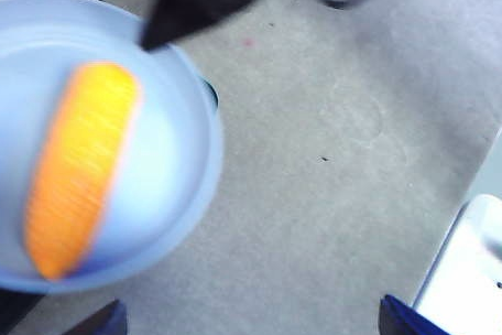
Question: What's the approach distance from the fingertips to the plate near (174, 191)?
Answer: 238 millimetres

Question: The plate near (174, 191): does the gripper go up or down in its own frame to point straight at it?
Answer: down

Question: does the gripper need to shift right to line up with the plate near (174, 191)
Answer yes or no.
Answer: no

